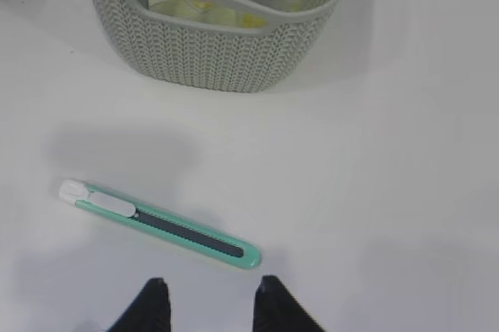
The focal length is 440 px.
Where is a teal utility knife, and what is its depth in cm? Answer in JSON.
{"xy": [111, 205], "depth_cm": 26.6}
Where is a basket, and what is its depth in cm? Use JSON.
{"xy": [169, 48], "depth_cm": 26.3}
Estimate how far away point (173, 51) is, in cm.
26.5
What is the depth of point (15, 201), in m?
0.276
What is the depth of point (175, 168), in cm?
29.0
